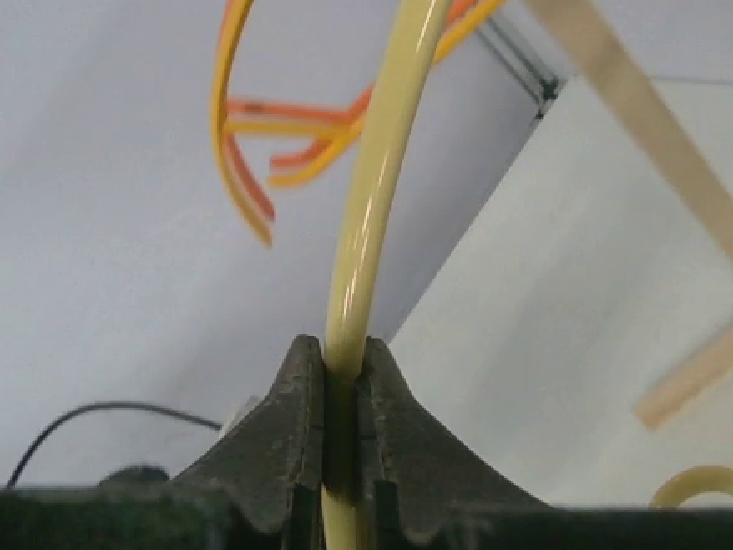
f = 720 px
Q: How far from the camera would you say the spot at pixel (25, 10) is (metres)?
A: Depth: 0.648 m.
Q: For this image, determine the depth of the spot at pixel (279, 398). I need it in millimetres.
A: Maybe 107 mm.
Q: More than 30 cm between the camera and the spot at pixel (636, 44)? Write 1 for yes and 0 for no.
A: 1
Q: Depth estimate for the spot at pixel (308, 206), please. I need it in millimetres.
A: That's 841 mm.
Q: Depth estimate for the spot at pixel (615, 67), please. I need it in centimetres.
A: Around 38.4 cm.
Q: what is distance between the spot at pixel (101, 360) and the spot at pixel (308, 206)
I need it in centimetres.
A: They're about 28.7 cm apart.
